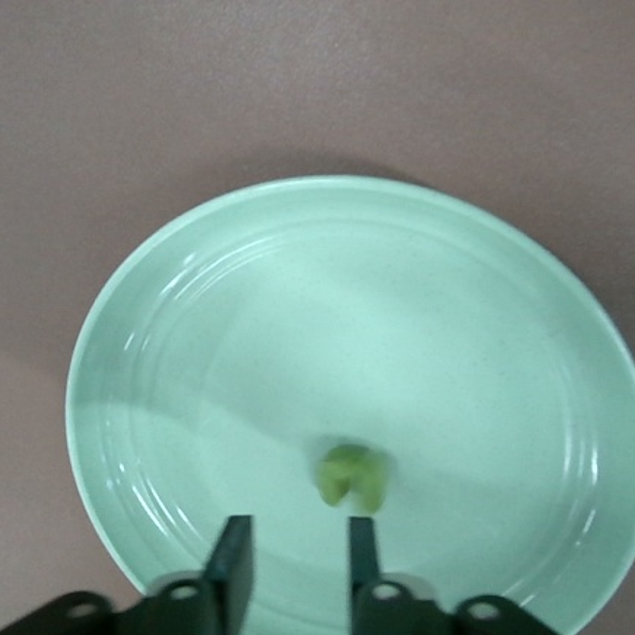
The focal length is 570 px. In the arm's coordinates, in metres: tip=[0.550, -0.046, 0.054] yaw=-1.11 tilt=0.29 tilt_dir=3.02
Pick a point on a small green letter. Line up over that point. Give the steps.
Small green letter: pixel (352, 475)
Spot straight below the gripper: (324, 488)
Offset right in the image ≈ 0.011 m
Offset up in the image ≈ 0.008 m
Image right, in the arm's axes = (cos(yaw), sin(yaw)) = (cos(-1.11), sin(-1.11)) = (0.445, -0.896)
Image up, in the arm's axes = (-sin(yaw), cos(yaw)) = (0.896, 0.445)
Move = offset right × image right + offset up × image up = 0.011 × (0.445, -0.896) + 0.008 × (0.896, 0.445) = (0.012, -0.006) m
Goal = tip + move = (0.550, -0.046) + (0.012, -0.006) = (0.562, -0.052) m
Distance to move = √(0.012² + (-0.006)²) = 0.013 m
Lined up before moving (within 0.02 m)? 0.013 < 0.02, so yes
